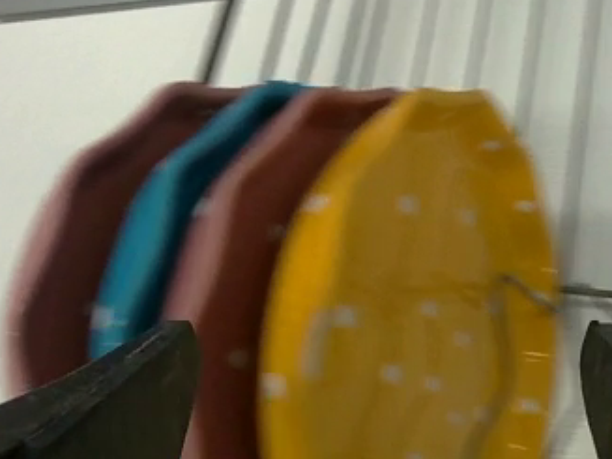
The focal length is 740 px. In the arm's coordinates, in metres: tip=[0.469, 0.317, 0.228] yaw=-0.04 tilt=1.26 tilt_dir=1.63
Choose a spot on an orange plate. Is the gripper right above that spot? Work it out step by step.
Orange plate: at (410, 388)
Where the gripper would land: (513, 444)
Gap right in the picture ≈ -0.024 m
Gap up in the picture ≈ 0.011 m
Picture right, in the arm's axes = (cos(yaw), sin(yaw)) = (cos(-0.04), sin(-0.04)) = (0.999, -0.040)
Picture up, in the arm's axes = (-sin(yaw), cos(yaw)) = (0.040, 0.999)
Move = gap right × picture right + gap up × picture up = -0.024 × (0.999, -0.040) + 0.011 × (0.040, 0.999) = (-0.024, 0.012) m
New position = tip + move = (0.469, 0.317) + (-0.024, 0.012) = (0.445, 0.329) m
Length of the move = √((-0.024)² + 0.012²) = 0.027 m
Lined up (within 0.02 m)? 0.027 ≥ 0.02, so no
